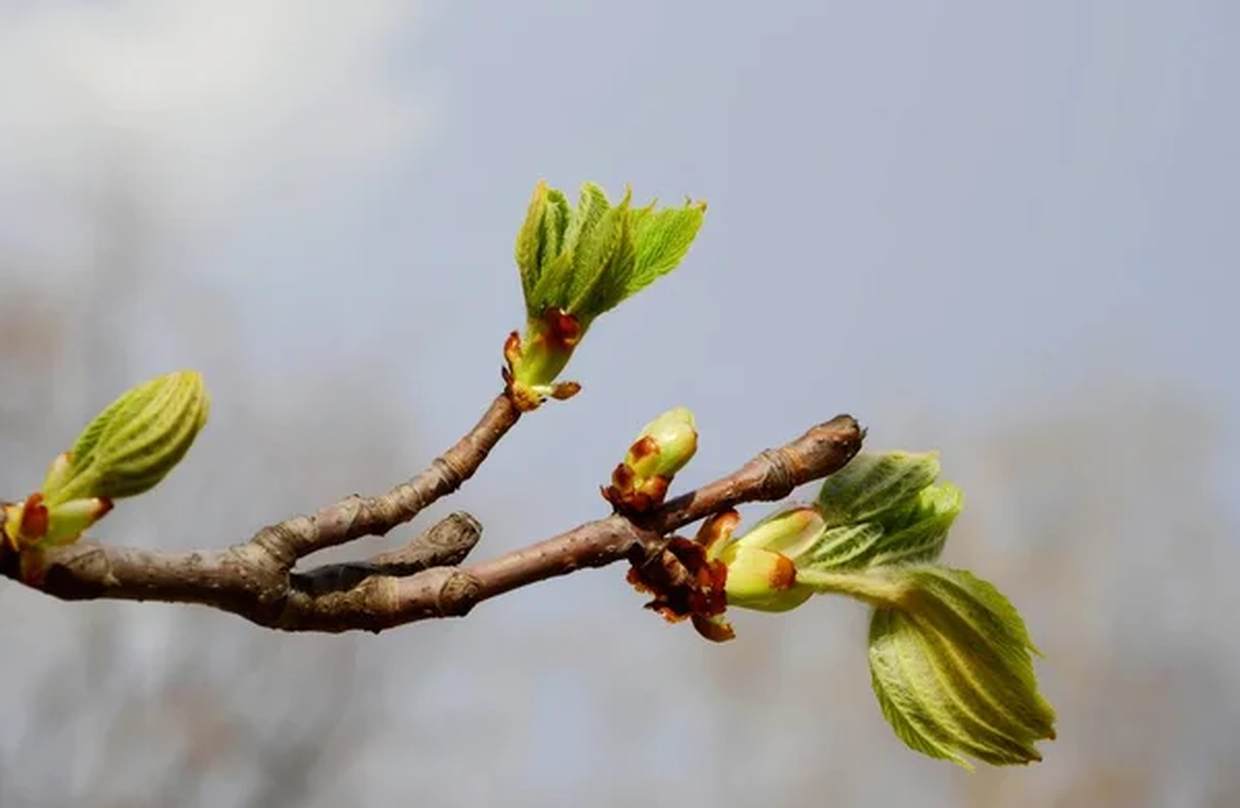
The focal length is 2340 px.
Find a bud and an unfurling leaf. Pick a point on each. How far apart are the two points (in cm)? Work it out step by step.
Bud: pixel (583, 275), depth ≈ 32.9 cm
Unfurling leaf: pixel (949, 664), depth ≈ 33.3 cm
Gap in the image plane ≈ 7.6 cm
Depth gap = 33.3 - 32.9 = 0.4 cm
Distance = sqrt(gap in the image plane^2 + depth gap^2) = sqrt(7.6^2 + 0.4^2) = 7.6 cm
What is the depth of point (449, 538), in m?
0.326
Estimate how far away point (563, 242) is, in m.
0.334
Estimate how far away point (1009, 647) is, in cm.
32.6
